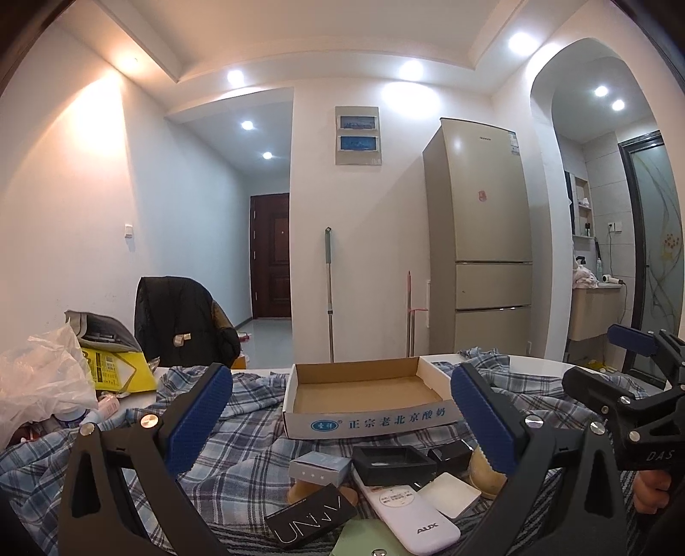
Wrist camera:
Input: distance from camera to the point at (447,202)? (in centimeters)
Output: 130.2 cm.
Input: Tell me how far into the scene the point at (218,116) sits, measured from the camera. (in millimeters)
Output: 2032 mm.
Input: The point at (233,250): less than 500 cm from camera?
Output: Yes.
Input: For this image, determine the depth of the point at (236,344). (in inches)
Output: 56.0 in.
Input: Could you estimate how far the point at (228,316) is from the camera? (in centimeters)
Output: 347.1 cm.
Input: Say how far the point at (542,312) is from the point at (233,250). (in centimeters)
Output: 381.9 cm.
